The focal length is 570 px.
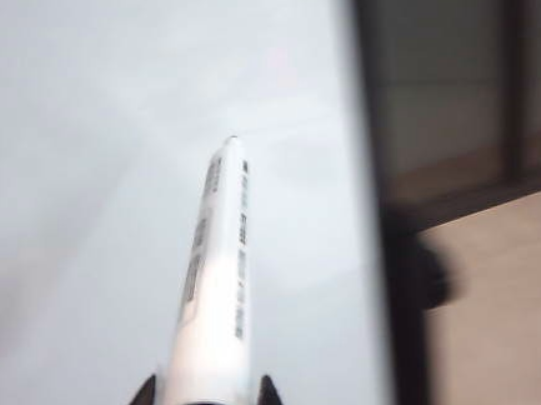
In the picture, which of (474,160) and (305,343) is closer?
(305,343)

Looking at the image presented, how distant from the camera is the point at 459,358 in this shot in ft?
6.073

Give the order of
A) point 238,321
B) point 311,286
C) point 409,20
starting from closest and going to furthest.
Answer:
point 238,321 → point 311,286 → point 409,20

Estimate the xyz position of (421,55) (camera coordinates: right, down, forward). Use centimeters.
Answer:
(58.5, -56.8, 217.6)

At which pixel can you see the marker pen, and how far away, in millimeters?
[214, 294], 117 millimeters

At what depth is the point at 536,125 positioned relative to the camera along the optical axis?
99.82 inches

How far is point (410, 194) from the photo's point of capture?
8.052 feet

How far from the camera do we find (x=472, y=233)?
2433 mm

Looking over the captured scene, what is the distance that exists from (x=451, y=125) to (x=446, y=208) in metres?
0.382

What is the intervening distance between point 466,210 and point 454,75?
636 mm

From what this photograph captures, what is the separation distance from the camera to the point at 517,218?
98.24 inches

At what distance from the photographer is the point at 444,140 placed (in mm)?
2394

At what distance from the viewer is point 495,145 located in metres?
2.506

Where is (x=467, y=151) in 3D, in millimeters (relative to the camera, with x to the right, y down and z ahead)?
(856, -220, 2469)

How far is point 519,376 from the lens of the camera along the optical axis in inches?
69.32

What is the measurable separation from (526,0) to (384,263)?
2.238 metres

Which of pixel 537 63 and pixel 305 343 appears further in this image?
pixel 537 63

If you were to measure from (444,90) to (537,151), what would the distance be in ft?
2.116
